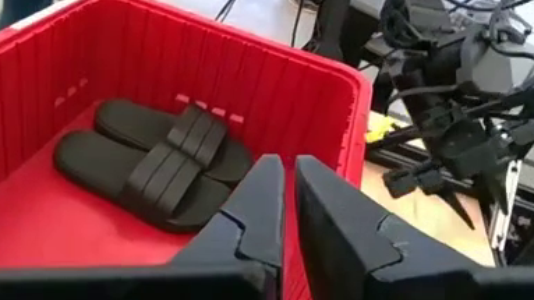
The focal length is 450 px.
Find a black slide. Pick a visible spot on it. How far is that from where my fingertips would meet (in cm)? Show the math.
Where the fingertips would meet: at (289, 170), depth ≈ 11.0 cm
Black slide: at (155, 183), depth ≈ 58.8 cm
Ahead = object depth - fingertip depth = 58.8 - 11.0 = 47.8 cm
Right of the fingertips ≈ -13.0 cm
Down from the fingertips ≈ 10.1 cm
Distance = sqrt(ahead^2 + right^2 + down^2) = sqrt(47.8^2 + (-13.0)^2 + 10.1^2) = 50.6 cm
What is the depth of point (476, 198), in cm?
80.8
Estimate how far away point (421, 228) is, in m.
0.715
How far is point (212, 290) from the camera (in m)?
0.035
